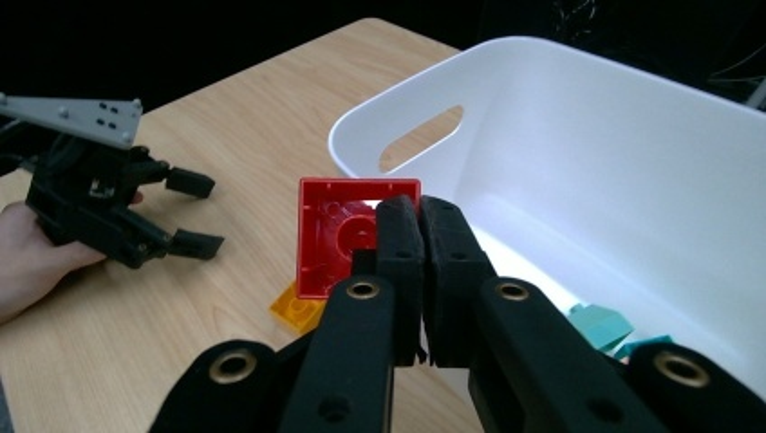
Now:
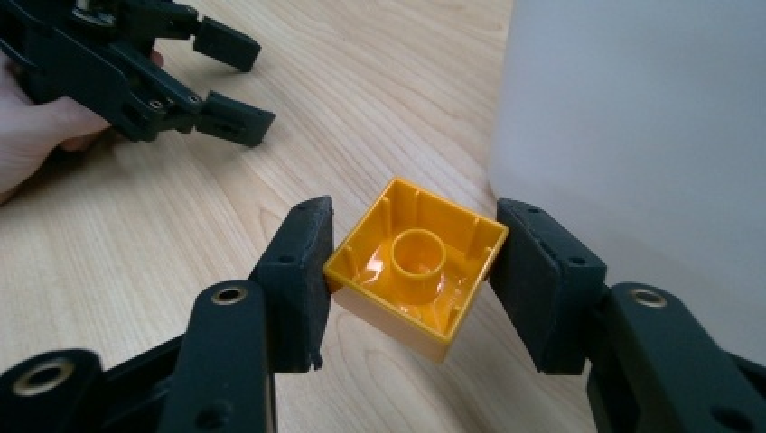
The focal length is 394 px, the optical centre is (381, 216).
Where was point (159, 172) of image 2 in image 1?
[140, 282]
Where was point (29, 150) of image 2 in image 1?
[50, 278]
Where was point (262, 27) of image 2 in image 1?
[217, 160]
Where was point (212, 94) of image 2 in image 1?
[179, 231]
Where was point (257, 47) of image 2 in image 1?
[212, 183]
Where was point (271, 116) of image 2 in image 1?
[221, 239]
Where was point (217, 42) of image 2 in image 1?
[183, 182]
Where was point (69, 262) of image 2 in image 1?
[75, 355]
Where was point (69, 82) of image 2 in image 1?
[84, 236]
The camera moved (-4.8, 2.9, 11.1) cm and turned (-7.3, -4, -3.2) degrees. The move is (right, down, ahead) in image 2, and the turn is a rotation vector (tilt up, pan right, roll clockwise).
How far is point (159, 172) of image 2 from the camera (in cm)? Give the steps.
In image 1: (140, 282)
Lens distortion: small
With the camera's turn undone = (140, 282) rotated by (7.3, 4, 3.2) degrees = (177, 218)
Shift in y = 218 - 172 = 46 px
Pixels from centre = 218 - 216 = 2 px
Depth = (focal length * move down - pixels from centre * move ahead) / shift = (394 * 2.9 - 2 * 11.1) / 46 = (1142.6 - 22.2) / 46 = 1120.4 / 46 = 24.4 cm
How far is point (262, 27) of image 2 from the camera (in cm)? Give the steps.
In image 1: (217, 160)
Lens distortion: small
With the camera's turn undone = (217, 160) rotated by (7.3, 4, 3.2) degrees = (249, 101)
Shift in y = 101 - 27 = 74 px
Pixels from centre = 101 - 216 = -115 px
Depth = (focal length * move down - pixels from centre * move ahead) / shift = (394 * 2.9 - (-115) * 11.1) / 74 = (1142.6 - (-1276.5)) / 74 = 2419.1 / 74 = 32.7 cm
